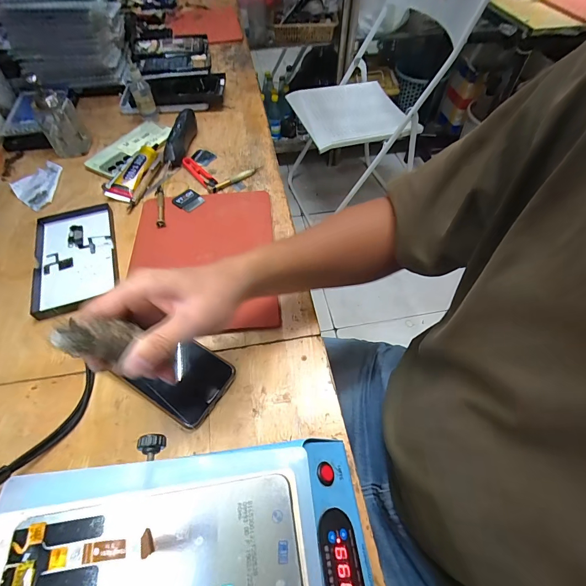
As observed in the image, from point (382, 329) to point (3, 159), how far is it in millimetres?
1094

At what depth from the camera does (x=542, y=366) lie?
8.70 inches

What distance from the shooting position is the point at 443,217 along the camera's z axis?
319 millimetres

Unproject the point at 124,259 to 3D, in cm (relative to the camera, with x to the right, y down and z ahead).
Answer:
(-23.4, -4.6, 46.6)

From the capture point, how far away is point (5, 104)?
2.011 ft

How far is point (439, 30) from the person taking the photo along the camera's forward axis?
3.360 feet

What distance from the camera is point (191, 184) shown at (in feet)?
1.819

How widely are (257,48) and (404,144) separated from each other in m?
0.738

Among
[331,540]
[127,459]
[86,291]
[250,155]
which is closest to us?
[331,540]

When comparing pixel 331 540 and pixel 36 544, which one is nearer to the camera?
pixel 36 544

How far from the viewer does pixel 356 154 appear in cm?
160.7

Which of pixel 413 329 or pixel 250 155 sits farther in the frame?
pixel 413 329

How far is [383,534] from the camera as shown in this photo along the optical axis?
0.456 metres

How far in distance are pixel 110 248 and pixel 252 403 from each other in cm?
30.1

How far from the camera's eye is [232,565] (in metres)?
0.181

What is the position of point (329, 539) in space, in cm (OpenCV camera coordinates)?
(2.7, 18.0, 24.5)

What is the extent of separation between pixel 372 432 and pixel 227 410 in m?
0.259

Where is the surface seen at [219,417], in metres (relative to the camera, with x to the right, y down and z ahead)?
(-0.078, 0.132, 0.355)

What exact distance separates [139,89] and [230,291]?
0.527 metres

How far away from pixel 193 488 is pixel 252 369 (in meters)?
0.187

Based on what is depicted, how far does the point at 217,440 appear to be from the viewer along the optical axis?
13.49 inches

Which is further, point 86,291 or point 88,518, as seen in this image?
point 86,291

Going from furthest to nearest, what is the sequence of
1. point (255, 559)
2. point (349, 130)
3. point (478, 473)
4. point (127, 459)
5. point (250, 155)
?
point (349, 130)
point (250, 155)
point (127, 459)
point (478, 473)
point (255, 559)
